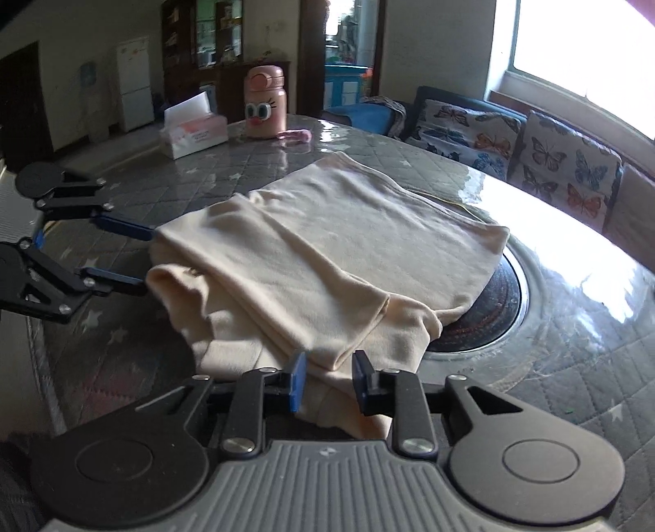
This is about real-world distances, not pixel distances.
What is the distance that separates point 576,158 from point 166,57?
5.126 m

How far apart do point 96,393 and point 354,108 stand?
1667mm

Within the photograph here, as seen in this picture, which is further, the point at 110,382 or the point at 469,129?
the point at 469,129

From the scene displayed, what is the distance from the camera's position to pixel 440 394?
8.3cm

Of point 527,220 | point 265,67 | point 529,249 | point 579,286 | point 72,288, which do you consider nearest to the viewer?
point 72,288

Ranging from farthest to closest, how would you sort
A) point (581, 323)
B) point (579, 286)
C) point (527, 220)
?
point (527, 220), point (579, 286), point (581, 323)

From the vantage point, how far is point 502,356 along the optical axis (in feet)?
0.694

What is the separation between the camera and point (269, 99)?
1.646 ft

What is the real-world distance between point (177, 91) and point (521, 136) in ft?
13.943

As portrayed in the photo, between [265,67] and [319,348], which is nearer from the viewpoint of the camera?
[319,348]

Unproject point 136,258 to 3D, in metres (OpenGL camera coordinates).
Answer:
(-0.200, 0.026, -0.272)

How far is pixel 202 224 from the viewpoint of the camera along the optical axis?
0.282 meters

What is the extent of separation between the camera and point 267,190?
14.30 inches

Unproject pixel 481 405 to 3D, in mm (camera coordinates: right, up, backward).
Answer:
(44, -35, -74)

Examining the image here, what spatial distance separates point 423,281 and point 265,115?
1.511 feet

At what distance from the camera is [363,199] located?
14.80 inches

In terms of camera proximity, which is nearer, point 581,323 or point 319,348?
point 319,348

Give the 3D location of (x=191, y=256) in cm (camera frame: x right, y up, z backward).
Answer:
(-11.3, 2.3, -23.4)

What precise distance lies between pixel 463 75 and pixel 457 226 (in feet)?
6.003

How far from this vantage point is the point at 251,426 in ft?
0.209

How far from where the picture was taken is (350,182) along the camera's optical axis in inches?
15.71

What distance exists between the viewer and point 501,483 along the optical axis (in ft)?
0.135

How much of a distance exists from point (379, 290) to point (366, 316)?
0.024 meters
